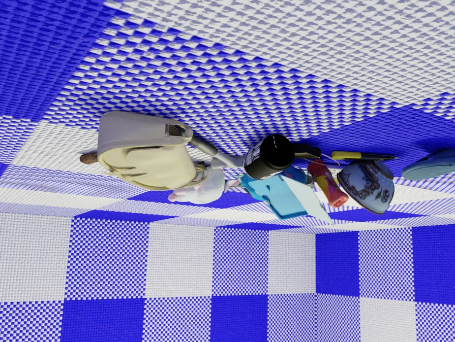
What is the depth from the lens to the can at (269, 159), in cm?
101.7
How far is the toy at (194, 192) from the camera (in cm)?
126.8
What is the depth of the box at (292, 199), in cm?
118.0
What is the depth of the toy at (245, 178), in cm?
124.3
